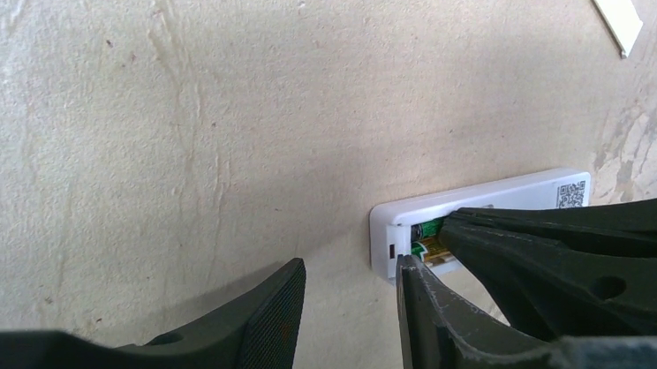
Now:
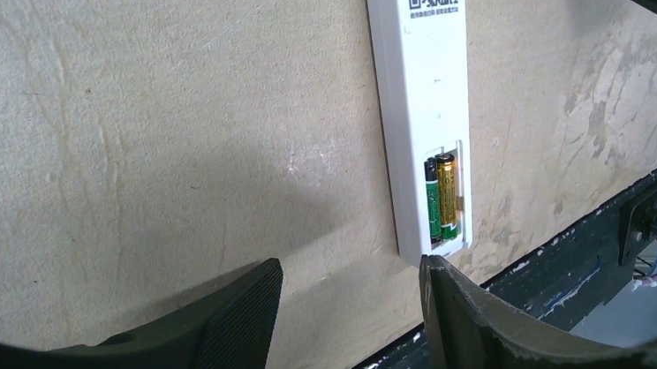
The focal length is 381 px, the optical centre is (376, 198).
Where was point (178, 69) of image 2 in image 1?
[281, 111]
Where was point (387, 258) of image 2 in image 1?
hidden
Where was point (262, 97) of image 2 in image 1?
[341, 138]
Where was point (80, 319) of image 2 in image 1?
[173, 315]
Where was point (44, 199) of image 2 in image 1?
[167, 209]
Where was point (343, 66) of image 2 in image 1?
[407, 116]
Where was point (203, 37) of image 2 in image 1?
[303, 87]
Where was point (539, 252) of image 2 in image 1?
hidden
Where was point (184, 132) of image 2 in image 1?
[277, 163]
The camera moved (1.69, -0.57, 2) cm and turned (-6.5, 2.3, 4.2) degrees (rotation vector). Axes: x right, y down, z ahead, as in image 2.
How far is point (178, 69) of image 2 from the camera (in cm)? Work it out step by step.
In image 1: (281, 111)
Lens distortion: small
Corrected for the turn = (281, 111) rotated by (6.5, -2.3, -4.2) degrees = (253, 71)
Parallax in x = 253 - 178 = 75 px
Pixels from centre = 253 - 376 = -123 px
Depth = (focal length × move right - pixels from centre × move ahead) / parallax = (381 × 1.69 - (-123) × 2) / 75 = (643.89 - (-246)) / 75 = 889.89 / 75 = 11.9 cm
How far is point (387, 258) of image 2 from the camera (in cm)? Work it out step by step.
In image 1: hidden, so can't triangulate
Depth by eye ≈ 19.5 cm
